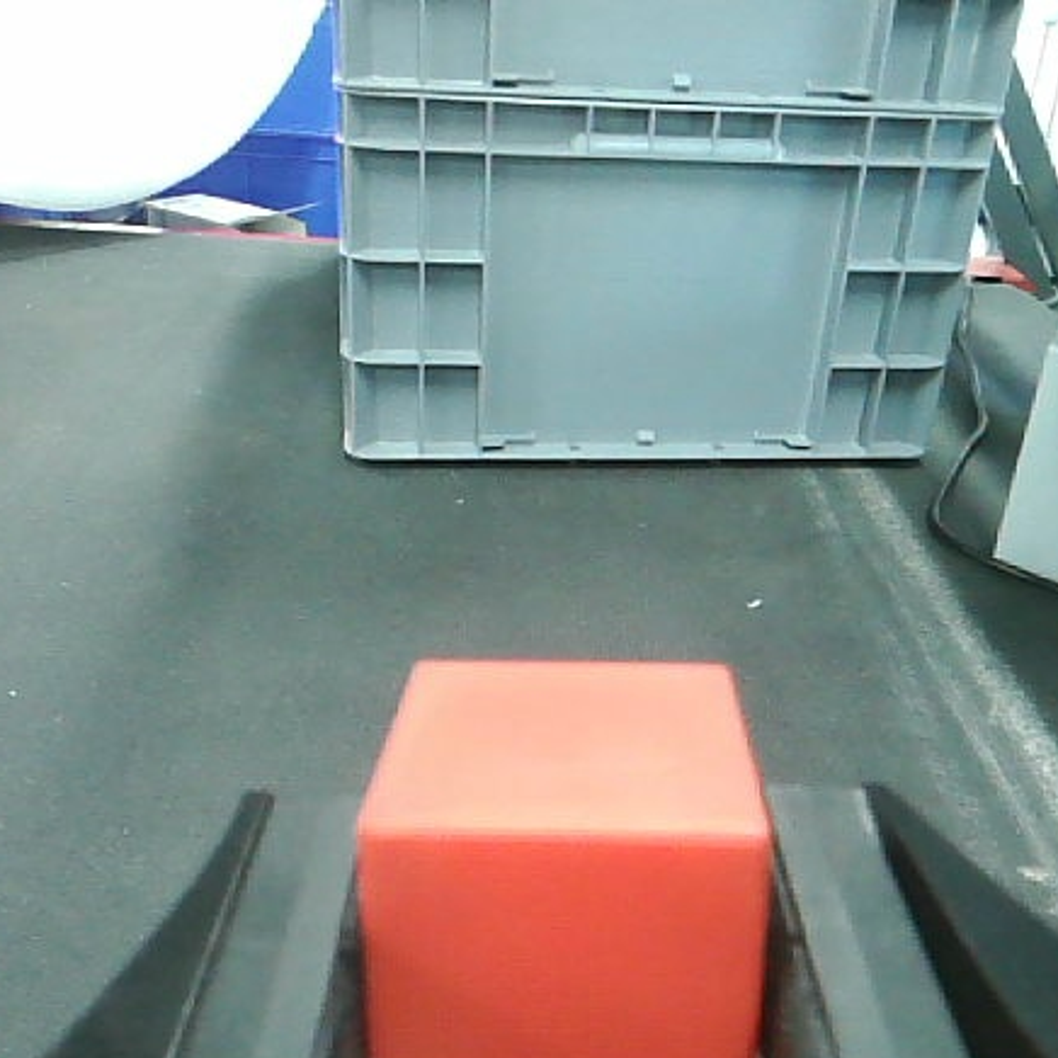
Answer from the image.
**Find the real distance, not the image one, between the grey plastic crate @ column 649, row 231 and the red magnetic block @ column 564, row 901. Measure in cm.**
68.2 cm

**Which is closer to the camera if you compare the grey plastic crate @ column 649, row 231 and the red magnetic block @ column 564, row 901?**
the red magnetic block

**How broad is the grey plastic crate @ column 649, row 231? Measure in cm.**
21.7 cm

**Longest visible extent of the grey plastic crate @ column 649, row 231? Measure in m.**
0.385 m

